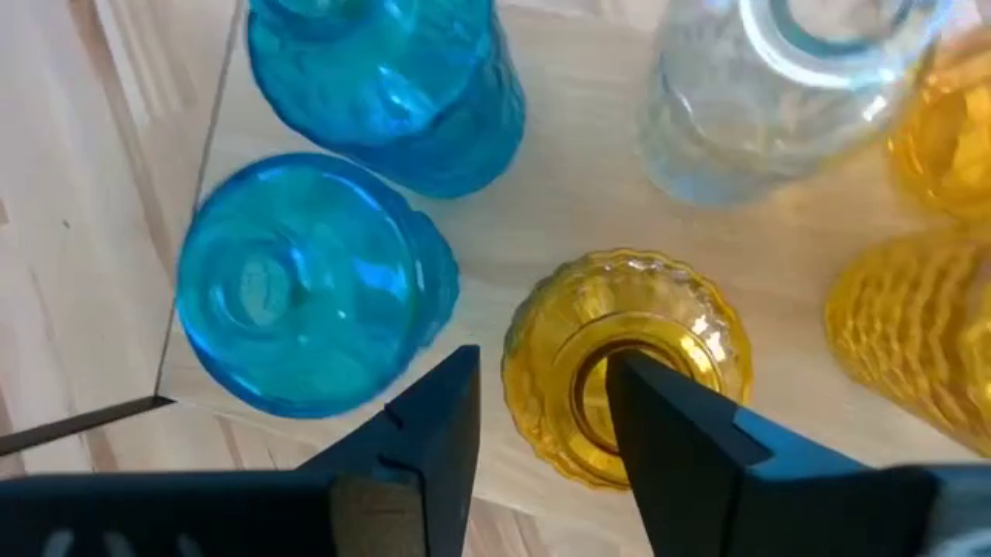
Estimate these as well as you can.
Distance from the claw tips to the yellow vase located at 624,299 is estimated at 21 millimeters.
